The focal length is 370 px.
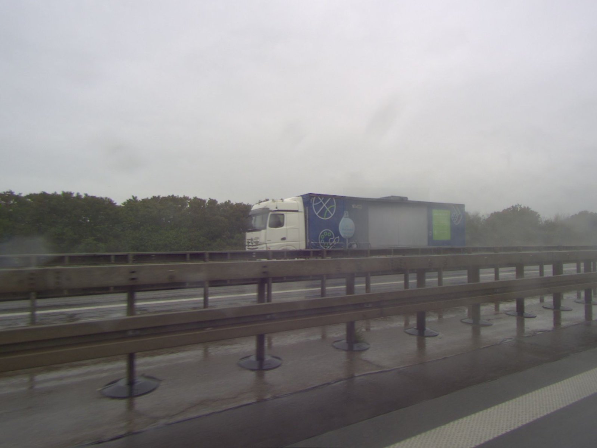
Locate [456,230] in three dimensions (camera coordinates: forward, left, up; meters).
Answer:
(26.77, -11.59, -0.46)

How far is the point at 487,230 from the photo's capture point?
151 ft

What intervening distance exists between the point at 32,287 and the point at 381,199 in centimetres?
2145

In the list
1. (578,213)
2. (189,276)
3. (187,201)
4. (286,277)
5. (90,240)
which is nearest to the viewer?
(189,276)

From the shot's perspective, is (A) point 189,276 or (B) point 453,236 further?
(B) point 453,236

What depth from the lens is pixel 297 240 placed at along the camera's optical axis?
19888mm

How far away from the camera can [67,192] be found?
2341 cm

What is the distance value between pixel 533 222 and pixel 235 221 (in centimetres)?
4661

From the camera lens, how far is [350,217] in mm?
21821

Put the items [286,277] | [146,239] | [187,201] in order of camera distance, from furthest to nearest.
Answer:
[187,201] → [146,239] → [286,277]

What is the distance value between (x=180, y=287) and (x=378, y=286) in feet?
8.37

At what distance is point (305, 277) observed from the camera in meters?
4.30

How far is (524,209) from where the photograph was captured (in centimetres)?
5118

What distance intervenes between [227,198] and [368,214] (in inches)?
517

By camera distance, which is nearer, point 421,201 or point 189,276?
point 189,276

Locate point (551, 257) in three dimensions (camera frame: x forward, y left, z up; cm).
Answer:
(740, -513, -66)

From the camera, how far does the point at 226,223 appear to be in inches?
1153

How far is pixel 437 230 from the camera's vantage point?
25.7 metres

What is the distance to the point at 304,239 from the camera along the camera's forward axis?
20.1 metres

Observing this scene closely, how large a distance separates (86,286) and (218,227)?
25.7m

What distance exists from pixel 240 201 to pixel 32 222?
582 inches

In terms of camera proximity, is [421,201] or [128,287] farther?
[421,201]

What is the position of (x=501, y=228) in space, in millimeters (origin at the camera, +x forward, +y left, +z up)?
(48311, -26857, -540)
